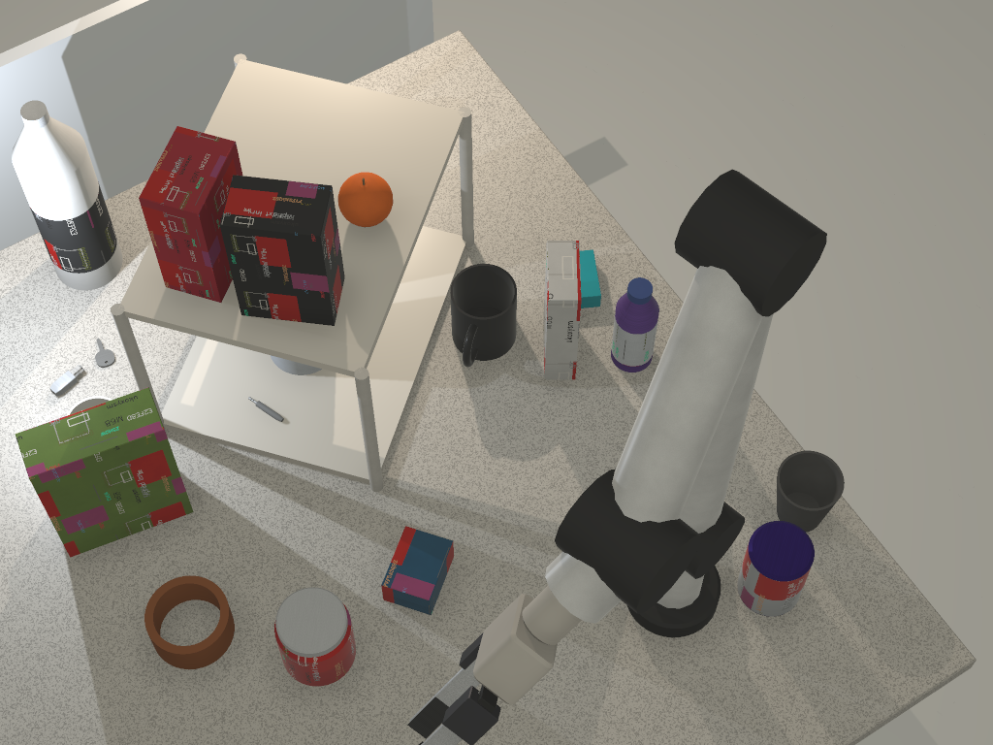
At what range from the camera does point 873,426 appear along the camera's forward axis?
2.811m

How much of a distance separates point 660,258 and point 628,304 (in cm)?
94.2

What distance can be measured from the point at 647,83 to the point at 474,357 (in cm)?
119.9

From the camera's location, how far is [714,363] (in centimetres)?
137.5

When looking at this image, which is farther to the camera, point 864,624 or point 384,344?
point 384,344

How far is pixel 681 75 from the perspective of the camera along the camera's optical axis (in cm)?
318.7

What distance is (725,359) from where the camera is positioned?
1376 millimetres

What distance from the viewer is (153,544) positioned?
2.038m

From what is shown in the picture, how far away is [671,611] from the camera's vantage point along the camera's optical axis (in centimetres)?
195.7

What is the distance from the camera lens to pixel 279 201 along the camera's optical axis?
174.9cm

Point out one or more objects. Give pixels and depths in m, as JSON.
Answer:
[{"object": "key", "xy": [104, 356], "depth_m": 2.166}, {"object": "box", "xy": [283, 249], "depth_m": 1.758}]

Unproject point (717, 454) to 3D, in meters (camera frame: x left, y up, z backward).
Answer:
(-0.210, -0.078, -1.636)

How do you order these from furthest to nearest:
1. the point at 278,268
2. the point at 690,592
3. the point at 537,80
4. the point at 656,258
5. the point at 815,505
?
1. the point at 537,80
2. the point at 656,258
3. the point at 815,505
4. the point at 690,592
5. the point at 278,268

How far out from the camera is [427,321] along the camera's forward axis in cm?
218.2

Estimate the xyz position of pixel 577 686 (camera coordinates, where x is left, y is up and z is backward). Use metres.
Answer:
(-0.092, -0.356, -1.949)

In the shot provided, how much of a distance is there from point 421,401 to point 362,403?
0.258 m

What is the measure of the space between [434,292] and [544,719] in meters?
0.580

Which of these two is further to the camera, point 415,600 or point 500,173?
point 500,173
